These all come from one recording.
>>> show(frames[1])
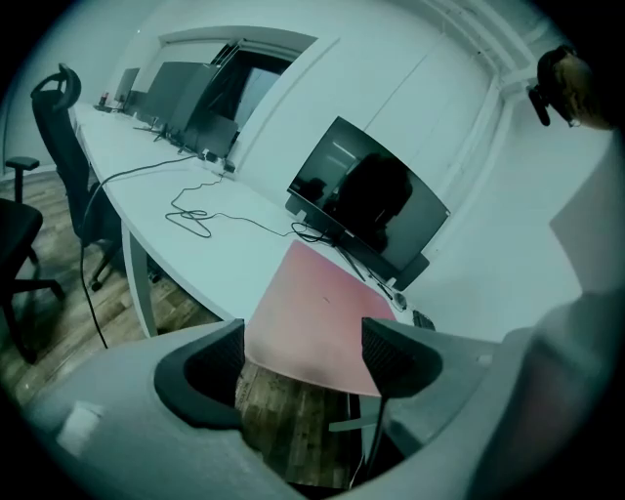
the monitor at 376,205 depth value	21 in.
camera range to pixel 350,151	19 in.
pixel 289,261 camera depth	14 in.
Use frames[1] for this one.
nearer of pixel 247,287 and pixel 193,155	Pixel 247,287.
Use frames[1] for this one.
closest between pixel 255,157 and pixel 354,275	Pixel 354,275.
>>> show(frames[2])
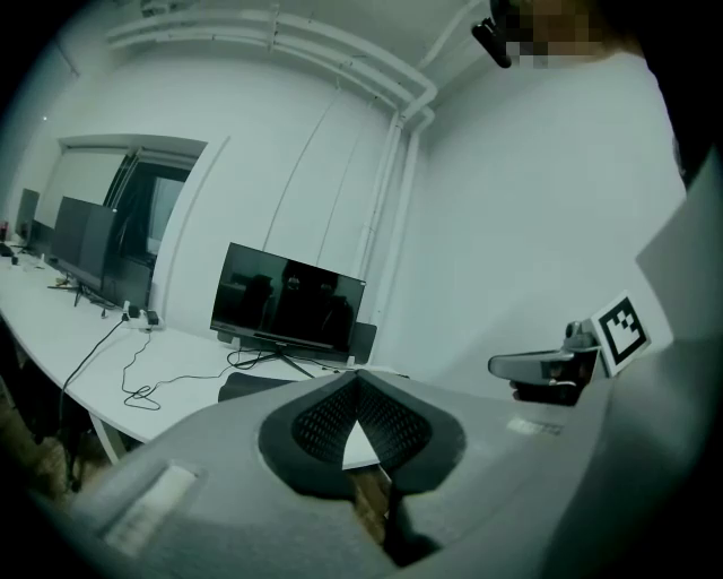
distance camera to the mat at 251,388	18 in.
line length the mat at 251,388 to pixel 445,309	39 in.
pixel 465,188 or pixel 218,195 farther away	Pixel 465,188.
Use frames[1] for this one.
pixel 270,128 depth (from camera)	26 in.
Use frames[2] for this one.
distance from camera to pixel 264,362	26 in.
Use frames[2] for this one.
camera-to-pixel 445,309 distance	36 in.
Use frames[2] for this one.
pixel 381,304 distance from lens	41 in.
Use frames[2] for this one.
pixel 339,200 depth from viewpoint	39 in.
